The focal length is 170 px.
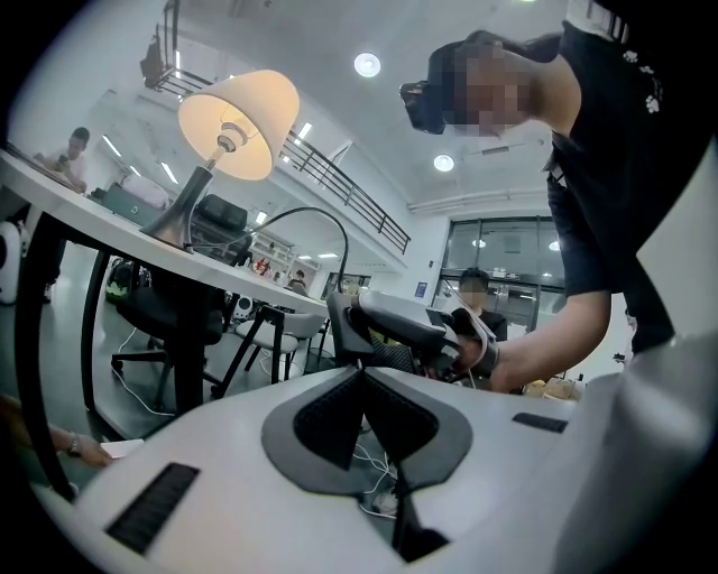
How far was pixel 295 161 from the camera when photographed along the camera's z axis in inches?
113.00

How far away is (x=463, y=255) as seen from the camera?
14.028ft

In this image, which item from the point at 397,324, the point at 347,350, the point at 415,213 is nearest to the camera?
the point at 347,350

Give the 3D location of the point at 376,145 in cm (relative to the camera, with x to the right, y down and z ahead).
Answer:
(49.8, -378.2, 378.1)

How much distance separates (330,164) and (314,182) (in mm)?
586

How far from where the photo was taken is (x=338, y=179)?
351.2 cm

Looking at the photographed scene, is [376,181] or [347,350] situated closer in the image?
[347,350]

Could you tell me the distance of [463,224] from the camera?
14.797ft

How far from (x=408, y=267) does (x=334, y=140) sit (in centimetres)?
426.5

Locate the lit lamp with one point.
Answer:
(230, 118)

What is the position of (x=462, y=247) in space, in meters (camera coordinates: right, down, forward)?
(3.019, -1.099, 4.365)

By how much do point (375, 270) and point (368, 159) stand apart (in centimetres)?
345.2

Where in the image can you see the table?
[112, 219]

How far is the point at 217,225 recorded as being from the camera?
913mm

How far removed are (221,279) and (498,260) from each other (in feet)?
16.65

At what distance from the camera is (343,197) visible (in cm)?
375.8

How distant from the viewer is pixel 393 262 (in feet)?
15.80

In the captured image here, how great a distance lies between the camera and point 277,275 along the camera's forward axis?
3.15 m

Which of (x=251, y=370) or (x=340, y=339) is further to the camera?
(x=251, y=370)
